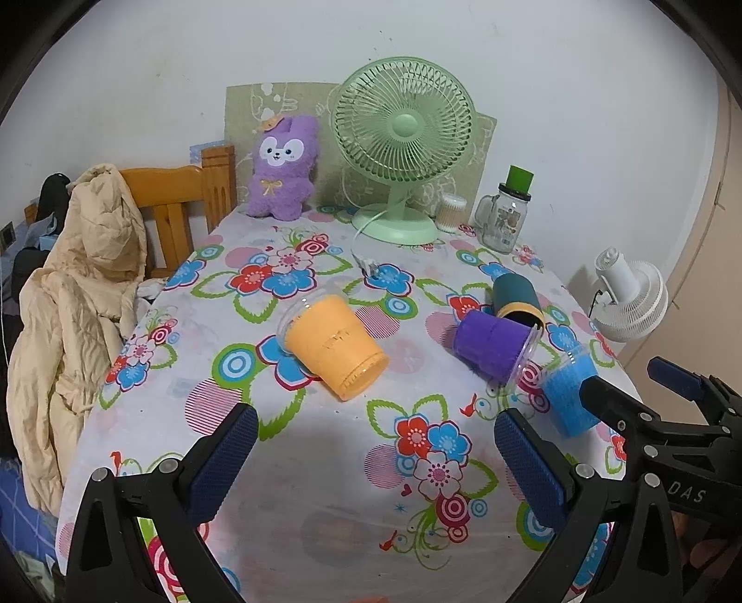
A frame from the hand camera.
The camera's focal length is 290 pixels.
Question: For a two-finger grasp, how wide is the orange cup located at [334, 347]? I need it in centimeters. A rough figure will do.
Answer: around 6 centimeters

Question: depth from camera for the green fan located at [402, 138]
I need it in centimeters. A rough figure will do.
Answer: around 34 centimeters

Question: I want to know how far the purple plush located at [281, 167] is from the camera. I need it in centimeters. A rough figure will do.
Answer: around 46 centimeters

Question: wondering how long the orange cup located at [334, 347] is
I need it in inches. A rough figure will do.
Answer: around 4 inches

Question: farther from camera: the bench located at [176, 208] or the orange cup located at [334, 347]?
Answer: the bench

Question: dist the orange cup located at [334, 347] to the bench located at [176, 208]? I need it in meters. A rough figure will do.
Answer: around 0.61 meters

